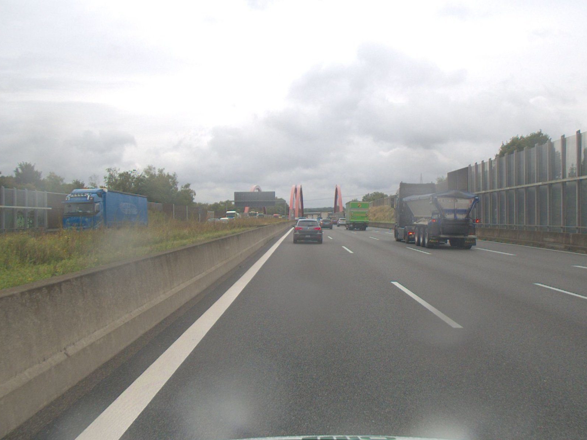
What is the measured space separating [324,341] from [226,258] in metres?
9.88

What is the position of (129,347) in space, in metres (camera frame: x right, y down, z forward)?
(-1.92, 1.42, 7.03)

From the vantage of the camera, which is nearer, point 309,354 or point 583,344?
point 309,354

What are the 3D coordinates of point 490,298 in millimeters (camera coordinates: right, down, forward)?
(3792, 1440, 11272)

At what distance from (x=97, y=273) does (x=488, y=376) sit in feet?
13.7

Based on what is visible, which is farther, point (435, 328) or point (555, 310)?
point (555, 310)

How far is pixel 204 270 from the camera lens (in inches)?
511

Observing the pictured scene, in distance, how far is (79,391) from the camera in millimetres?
5303

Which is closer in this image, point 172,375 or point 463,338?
point 172,375

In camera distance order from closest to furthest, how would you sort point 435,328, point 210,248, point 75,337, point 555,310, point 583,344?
point 75,337 → point 583,344 → point 435,328 → point 555,310 → point 210,248

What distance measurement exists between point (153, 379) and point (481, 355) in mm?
3579

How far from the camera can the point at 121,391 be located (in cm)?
534

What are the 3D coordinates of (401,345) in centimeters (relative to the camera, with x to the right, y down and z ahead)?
(130, 145, 711)

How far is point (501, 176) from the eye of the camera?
4739cm

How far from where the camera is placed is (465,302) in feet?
35.5

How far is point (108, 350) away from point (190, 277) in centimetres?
505

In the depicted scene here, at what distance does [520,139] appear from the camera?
53.6 metres

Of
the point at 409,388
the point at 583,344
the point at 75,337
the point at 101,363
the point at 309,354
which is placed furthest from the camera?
the point at 583,344

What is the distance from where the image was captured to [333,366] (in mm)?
6199

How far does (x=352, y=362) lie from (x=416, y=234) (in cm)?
2878

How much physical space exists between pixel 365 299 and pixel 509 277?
19.9 ft

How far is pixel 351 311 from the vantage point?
9820mm

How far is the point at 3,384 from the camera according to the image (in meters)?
4.28
